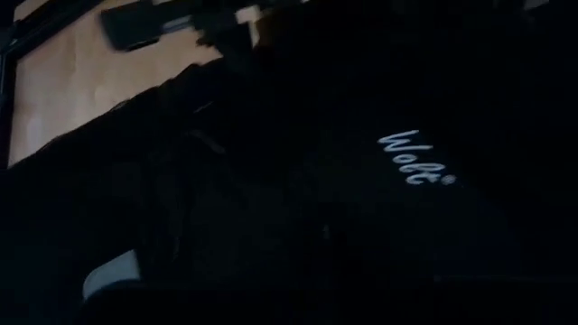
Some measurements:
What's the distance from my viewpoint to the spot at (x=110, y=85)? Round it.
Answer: The spot at (x=110, y=85) has a depth from the camera of 49cm.
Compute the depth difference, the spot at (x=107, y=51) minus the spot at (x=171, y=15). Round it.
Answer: The extra depth of the spot at (x=107, y=51) over the spot at (x=171, y=15) is 34cm.
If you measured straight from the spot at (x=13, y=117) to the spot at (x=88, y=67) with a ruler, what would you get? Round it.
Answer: In the real scene, the spot at (x=13, y=117) and the spot at (x=88, y=67) are separated by 20cm, point to point.
